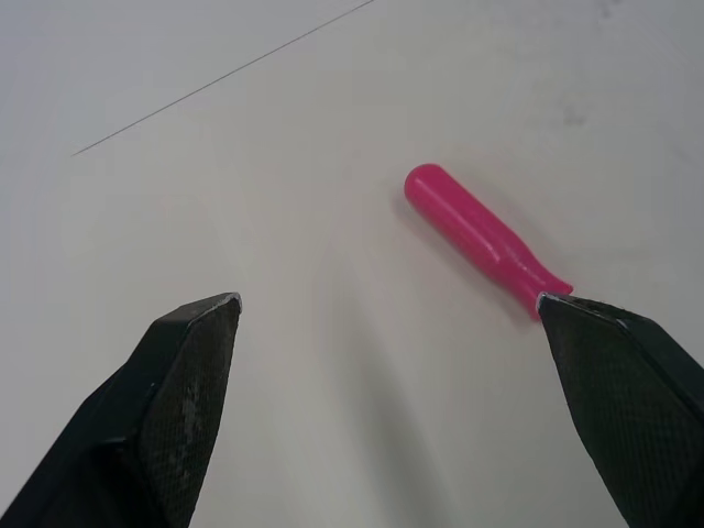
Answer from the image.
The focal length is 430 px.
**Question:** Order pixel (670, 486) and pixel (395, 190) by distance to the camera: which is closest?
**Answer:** pixel (670, 486)

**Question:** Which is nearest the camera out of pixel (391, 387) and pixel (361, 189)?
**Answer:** pixel (391, 387)

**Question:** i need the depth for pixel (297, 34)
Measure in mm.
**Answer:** 279

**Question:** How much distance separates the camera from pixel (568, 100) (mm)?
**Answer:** 217

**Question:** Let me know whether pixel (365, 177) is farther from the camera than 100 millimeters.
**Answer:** Yes

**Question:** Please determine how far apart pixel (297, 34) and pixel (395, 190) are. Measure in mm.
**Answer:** 142

